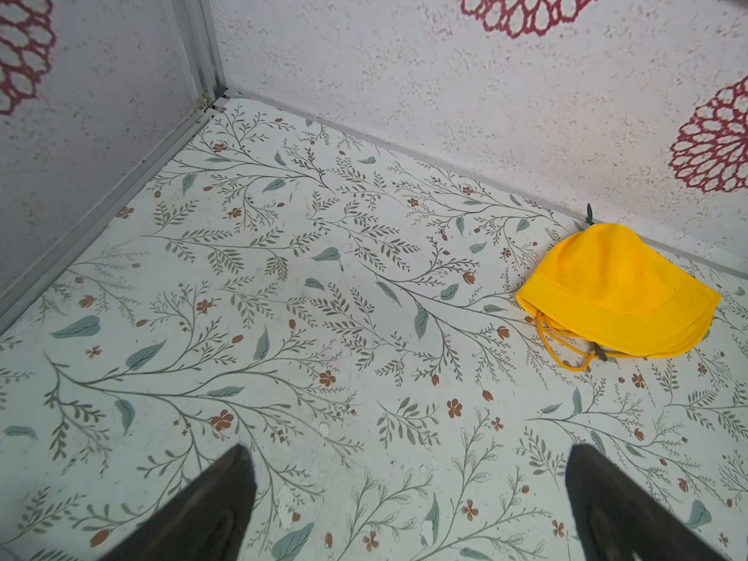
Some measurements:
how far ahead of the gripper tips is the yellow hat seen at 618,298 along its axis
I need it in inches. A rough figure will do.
Around 12 inches to go.
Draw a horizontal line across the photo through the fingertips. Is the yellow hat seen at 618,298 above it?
Yes.
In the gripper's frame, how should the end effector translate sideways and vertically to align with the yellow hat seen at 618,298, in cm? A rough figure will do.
Move the gripper 24 centimetres to the right and 13 centimetres down.
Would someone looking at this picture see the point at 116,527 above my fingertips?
No.
